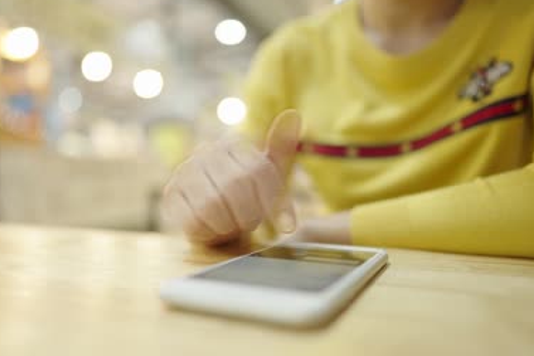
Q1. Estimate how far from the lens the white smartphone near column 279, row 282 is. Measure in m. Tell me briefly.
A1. 0.26 meters.

